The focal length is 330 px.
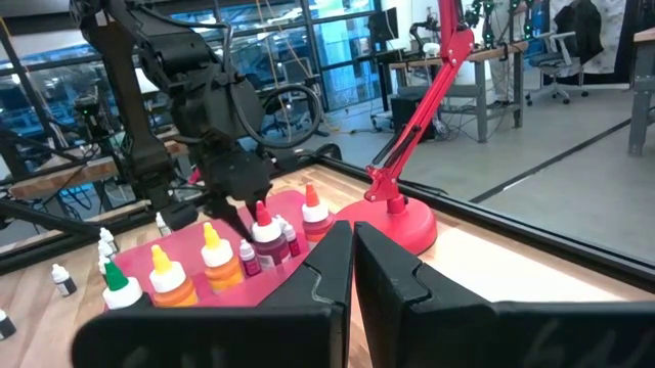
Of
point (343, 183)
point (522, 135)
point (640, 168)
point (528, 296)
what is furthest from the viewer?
point (522, 135)

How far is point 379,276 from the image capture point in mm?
75

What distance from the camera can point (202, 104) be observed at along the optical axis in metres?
0.33

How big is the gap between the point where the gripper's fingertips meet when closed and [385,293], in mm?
38

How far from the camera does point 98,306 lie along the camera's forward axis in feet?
1.49

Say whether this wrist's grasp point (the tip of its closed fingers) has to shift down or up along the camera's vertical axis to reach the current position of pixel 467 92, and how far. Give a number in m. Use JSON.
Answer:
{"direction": "up", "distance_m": 0.875}

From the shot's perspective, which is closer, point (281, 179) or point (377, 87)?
point (281, 179)

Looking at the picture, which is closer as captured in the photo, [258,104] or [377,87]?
[258,104]

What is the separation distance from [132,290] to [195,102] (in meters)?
0.20

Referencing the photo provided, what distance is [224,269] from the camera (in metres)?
0.35

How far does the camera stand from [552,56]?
146.58 inches

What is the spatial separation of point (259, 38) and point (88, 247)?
12.268ft

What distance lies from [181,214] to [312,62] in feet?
13.21

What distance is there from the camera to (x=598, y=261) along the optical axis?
33.7 centimetres

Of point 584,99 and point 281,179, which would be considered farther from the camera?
point 584,99

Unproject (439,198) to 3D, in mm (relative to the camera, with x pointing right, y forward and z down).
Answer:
(175, 519, 24)

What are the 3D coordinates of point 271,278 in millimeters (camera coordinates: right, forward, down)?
(-64, 389, 111)

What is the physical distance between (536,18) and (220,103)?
4.55 m

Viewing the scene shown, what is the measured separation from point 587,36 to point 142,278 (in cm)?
468.6

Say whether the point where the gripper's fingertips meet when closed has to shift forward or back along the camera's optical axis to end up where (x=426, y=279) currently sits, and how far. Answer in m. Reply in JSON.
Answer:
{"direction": "back", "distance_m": 0.042}

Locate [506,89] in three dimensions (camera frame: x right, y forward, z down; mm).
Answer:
(1914, 3539, -1001)

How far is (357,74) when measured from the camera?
4.51 meters

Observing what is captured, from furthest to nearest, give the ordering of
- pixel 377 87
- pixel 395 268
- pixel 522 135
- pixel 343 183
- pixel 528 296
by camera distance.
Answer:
pixel 377 87 → pixel 522 135 → pixel 343 183 → pixel 528 296 → pixel 395 268

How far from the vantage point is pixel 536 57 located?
3.81m

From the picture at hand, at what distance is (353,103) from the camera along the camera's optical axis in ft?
15.18

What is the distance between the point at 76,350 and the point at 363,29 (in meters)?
4.79

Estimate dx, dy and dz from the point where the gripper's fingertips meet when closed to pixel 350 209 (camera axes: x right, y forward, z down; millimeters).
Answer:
(26, 409, 22)
